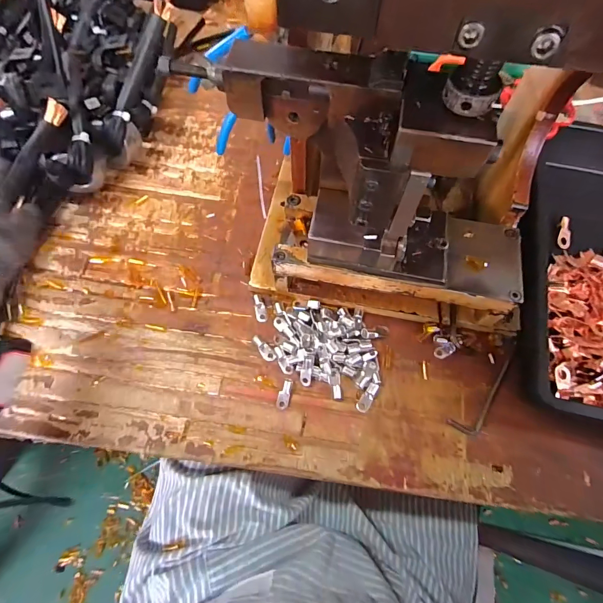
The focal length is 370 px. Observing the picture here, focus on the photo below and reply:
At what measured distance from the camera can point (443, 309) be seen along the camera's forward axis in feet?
1.33

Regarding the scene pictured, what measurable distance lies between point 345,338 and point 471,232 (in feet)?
0.55

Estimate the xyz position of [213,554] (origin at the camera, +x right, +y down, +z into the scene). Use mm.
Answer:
(-100, 285, 415)

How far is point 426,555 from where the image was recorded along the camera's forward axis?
469 mm

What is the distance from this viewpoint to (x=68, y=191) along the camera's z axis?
0.48 meters

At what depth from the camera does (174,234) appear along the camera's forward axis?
0.47 m

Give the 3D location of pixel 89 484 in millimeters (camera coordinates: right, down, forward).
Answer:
(-568, 491, 992)

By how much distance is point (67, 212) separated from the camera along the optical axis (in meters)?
0.48

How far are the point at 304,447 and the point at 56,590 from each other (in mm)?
977

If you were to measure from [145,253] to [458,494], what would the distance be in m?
0.43

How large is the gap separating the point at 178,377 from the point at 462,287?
304 mm

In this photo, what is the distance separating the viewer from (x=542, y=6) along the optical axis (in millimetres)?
153

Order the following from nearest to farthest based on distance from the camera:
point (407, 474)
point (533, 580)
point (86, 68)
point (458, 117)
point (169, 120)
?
point (458, 117)
point (407, 474)
point (86, 68)
point (169, 120)
point (533, 580)

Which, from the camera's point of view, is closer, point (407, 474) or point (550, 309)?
point (407, 474)

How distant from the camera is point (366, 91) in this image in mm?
227

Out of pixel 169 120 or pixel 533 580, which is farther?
pixel 533 580

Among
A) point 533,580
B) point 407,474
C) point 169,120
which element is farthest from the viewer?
point 533,580

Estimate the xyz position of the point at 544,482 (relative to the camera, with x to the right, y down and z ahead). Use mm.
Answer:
(229, 171, 347)

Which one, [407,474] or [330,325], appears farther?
[330,325]

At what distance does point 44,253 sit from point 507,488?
57.6 cm

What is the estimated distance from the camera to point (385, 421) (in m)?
0.38

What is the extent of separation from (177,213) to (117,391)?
233 millimetres

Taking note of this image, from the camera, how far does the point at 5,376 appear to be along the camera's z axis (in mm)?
318
